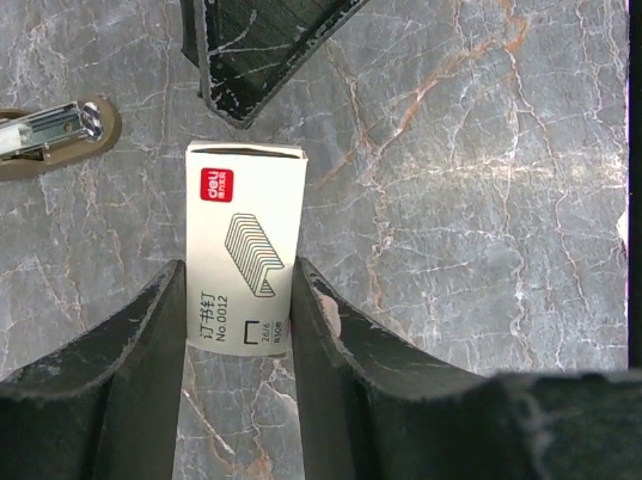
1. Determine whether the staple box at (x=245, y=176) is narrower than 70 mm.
yes
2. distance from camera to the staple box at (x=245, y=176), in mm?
130 mm
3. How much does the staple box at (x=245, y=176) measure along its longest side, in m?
0.056 m
